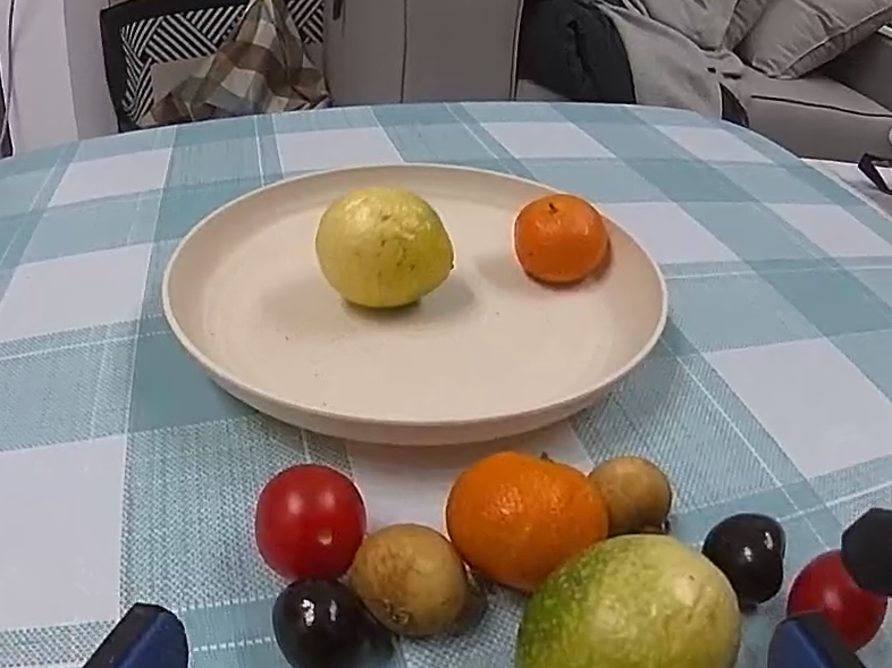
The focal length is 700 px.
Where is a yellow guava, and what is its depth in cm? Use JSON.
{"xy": [383, 246], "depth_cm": 24.5}
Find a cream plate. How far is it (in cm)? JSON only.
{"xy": [269, 357], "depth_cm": 24.8}
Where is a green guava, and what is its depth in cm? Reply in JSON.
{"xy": [627, 647], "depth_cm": 12.5}
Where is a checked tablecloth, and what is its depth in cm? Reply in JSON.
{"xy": [65, 425], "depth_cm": 21.7}
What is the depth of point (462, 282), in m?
0.30
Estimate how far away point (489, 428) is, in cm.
20.0
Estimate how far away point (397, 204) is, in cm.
25.1
